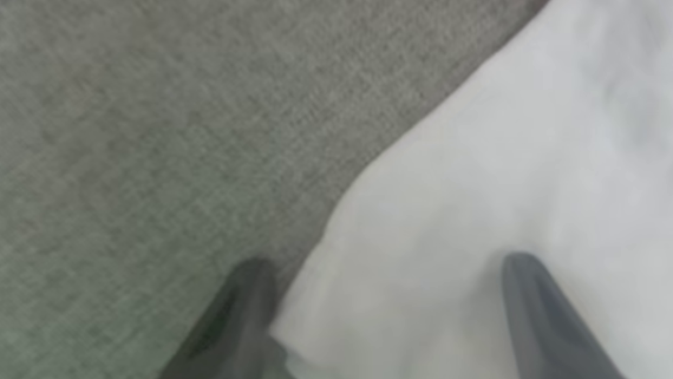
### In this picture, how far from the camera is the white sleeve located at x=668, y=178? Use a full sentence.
The white sleeve located at x=668, y=178 appears at a camera distance of 4.0 inches.

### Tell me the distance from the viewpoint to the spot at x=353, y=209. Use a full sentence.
The scene depth at the spot at x=353, y=209 is 3.8 inches.

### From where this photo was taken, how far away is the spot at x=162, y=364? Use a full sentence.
In camera coordinates, the spot at x=162, y=364 has a depth of 3.6 inches.

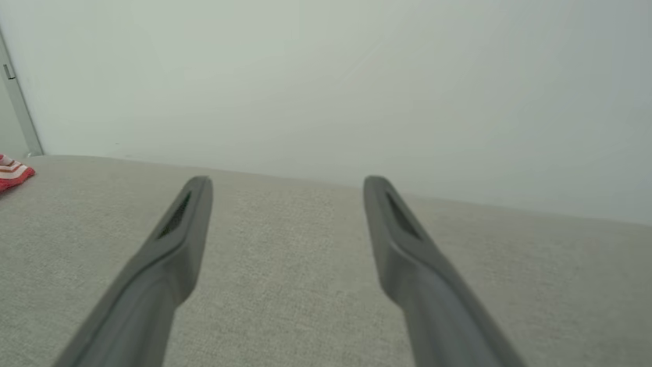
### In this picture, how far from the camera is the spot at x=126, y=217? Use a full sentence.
The spot at x=126, y=217 appears at a camera distance of 15.5 inches.

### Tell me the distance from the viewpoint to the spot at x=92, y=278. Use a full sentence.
The scene depth at the spot at x=92, y=278 is 12.1 inches.

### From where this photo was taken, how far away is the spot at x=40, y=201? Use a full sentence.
In camera coordinates, the spot at x=40, y=201 has a depth of 16.8 inches.

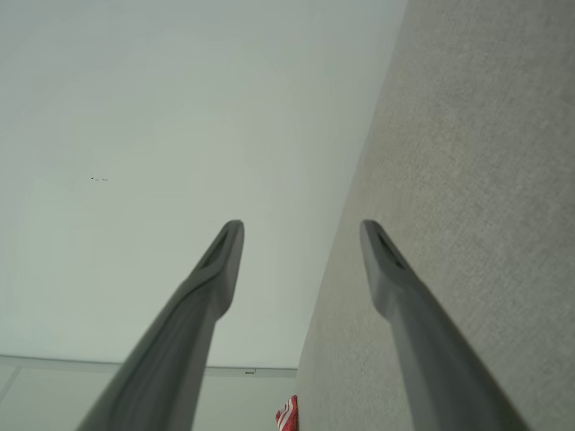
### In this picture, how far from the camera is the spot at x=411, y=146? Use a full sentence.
The spot at x=411, y=146 appears at a camera distance of 10.3 inches.

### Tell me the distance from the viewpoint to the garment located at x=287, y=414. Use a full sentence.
The scene depth at the garment located at x=287, y=414 is 24.3 inches.

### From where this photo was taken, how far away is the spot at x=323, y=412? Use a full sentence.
In camera coordinates, the spot at x=323, y=412 has a depth of 17.1 inches.

